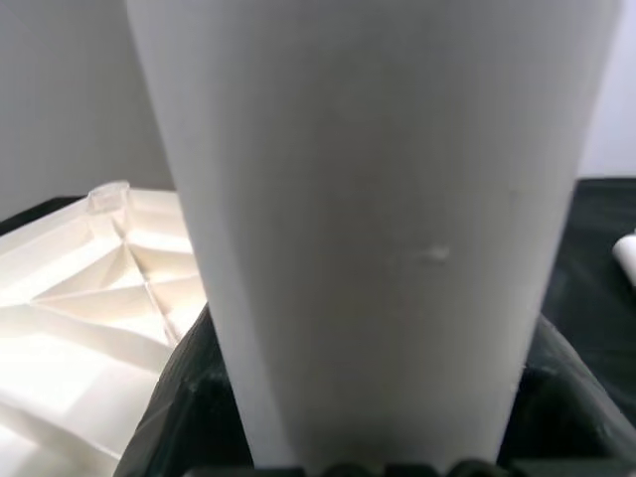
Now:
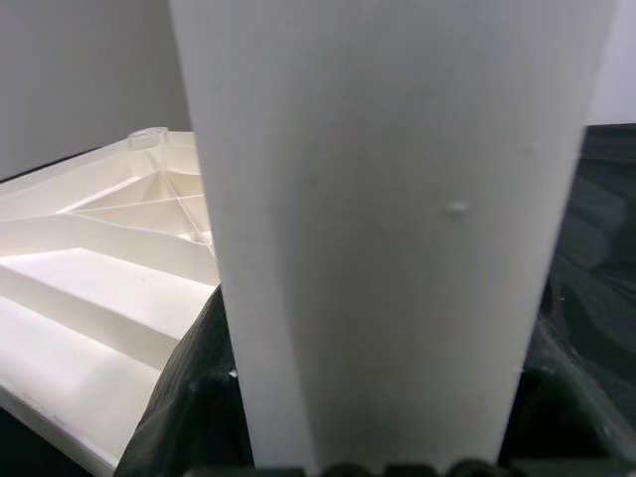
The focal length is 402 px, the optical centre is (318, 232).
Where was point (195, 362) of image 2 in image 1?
on the gripper
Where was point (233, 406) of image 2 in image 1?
on the gripper
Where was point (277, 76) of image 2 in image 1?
out of view
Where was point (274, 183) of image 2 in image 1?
out of view
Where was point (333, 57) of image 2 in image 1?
out of view
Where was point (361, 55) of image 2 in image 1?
out of view
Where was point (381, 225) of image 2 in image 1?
out of view
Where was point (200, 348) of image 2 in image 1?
on the gripper
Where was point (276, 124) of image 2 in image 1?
out of view
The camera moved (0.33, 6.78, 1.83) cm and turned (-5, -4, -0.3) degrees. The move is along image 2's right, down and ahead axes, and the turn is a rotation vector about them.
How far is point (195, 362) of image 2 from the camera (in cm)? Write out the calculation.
Match in image 1: it moves with the camera, so can't triangulate
Depth: about 5.9 cm
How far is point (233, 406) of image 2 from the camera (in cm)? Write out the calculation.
Match in image 1: it moves with the camera, so can't triangulate
Depth: about 5.9 cm
